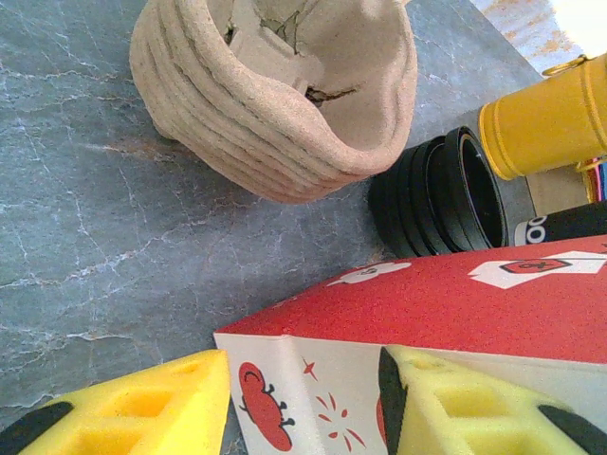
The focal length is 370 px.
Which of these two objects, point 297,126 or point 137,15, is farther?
point 137,15

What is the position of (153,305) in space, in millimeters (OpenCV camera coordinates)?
(-65, 34, 165)

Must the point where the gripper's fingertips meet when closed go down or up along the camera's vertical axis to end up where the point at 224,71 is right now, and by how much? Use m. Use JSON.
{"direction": "up", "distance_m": 0.079}

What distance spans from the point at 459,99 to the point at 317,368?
1.172 ft

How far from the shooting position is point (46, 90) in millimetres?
153

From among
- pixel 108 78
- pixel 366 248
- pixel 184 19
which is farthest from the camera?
pixel 366 248

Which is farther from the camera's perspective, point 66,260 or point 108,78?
point 108,78

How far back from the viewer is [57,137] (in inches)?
6.00

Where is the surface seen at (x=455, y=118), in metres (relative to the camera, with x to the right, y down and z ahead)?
(0.159, -0.111, 0.376)

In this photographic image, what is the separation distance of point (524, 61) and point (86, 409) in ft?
2.179

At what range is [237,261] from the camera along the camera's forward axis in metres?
0.195

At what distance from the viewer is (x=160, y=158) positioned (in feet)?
0.585

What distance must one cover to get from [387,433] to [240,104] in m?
0.098

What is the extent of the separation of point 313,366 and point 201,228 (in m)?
0.091

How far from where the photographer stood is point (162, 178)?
0.177 m

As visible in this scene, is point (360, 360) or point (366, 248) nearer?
point (360, 360)

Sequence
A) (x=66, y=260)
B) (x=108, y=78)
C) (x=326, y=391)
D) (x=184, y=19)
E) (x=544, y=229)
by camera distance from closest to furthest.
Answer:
1. (x=184, y=19)
2. (x=326, y=391)
3. (x=66, y=260)
4. (x=108, y=78)
5. (x=544, y=229)

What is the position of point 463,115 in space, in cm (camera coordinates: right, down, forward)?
(17.2, -11.9, 38.8)

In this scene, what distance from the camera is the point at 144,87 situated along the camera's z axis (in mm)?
130

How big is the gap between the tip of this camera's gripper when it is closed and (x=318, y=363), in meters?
0.036

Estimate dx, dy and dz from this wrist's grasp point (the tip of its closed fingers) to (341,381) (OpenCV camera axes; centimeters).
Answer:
(1.3, 1.5, 2.7)

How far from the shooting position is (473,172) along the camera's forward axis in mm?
264

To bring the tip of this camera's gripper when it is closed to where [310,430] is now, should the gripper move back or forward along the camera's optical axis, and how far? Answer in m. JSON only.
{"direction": "forward", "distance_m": 0.044}

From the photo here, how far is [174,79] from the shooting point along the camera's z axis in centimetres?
11.6

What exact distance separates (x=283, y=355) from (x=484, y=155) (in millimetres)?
209

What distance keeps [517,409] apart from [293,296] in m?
0.151

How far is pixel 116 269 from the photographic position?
0.158 metres
